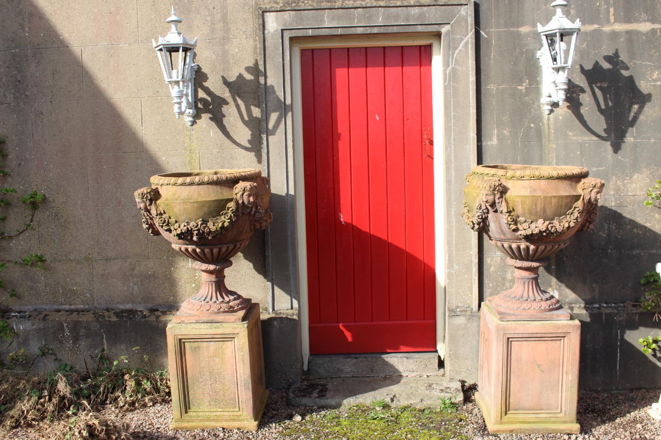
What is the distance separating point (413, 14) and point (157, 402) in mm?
3105

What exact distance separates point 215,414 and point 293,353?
27.8 inches

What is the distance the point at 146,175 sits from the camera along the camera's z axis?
3896 millimetres

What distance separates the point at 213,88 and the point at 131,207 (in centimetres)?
101

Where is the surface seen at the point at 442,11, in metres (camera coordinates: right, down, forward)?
(0.73, -1.36, 3.66)

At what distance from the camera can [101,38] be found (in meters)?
3.81

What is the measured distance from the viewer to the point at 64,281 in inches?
159

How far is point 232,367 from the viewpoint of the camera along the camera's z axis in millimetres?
3385

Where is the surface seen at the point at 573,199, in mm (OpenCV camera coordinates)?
(1319, -114, 3053)

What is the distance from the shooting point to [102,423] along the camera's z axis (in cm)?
319

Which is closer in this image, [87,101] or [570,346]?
[570,346]

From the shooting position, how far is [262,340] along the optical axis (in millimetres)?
3869

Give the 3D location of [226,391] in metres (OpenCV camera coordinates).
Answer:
(-0.63, 1.04, 3.41)

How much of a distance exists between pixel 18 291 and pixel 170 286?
111 cm

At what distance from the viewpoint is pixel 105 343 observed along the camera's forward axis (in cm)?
400

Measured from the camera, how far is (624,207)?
3.81 m

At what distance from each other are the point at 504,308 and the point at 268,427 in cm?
162

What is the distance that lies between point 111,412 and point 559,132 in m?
3.50

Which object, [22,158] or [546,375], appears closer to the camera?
[546,375]

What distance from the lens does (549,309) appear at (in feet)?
10.8

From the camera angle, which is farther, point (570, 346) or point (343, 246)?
point (343, 246)
